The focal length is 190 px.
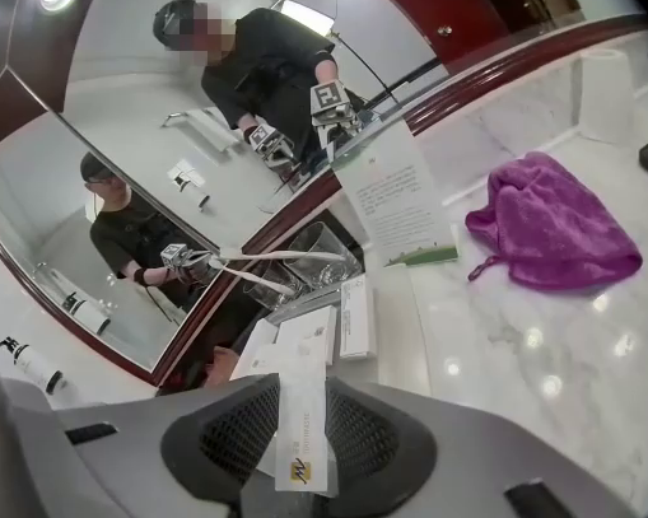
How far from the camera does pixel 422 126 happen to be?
0.195 metres

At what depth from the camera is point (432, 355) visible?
14.3cm

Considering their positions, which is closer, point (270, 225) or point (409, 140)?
point (409, 140)

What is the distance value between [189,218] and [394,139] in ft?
2.517

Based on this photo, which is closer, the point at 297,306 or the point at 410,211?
the point at 410,211

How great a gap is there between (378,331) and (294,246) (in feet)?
0.585

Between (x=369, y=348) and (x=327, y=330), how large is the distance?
0.052m

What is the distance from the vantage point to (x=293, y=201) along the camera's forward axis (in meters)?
0.276

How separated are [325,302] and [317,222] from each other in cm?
11.7

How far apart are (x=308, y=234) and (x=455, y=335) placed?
0.726ft

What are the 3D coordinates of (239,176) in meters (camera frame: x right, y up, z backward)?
(-0.487, 0.503, -1.035)

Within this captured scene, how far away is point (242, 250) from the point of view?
1.115ft

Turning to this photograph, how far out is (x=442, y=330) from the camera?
153 mm

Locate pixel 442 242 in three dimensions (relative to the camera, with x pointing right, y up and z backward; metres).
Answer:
(0.124, 0.019, -0.188)

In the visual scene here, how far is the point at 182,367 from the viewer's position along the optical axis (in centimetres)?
35.2

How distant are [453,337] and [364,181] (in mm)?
173

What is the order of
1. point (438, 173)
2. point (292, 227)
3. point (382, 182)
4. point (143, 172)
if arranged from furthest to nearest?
point (143, 172) > point (292, 227) > point (438, 173) > point (382, 182)

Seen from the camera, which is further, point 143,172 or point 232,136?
point 232,136

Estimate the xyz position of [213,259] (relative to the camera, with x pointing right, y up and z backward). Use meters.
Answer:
(-0.217, 0.003, -0.339)

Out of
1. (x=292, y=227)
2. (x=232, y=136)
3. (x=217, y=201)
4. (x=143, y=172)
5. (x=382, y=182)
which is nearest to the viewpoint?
(x=382, y=182)

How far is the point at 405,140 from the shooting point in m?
0.157

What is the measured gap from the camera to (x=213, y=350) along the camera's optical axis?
38.4cm

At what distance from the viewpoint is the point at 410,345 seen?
134mm
